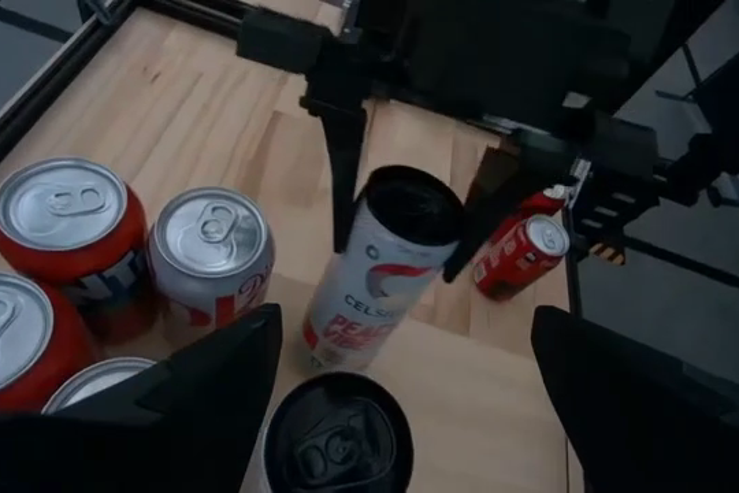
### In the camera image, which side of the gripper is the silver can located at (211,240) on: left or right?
Left.

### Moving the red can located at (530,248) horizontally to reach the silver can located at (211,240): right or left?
Left.

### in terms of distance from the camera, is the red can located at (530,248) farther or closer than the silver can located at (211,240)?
Farther.

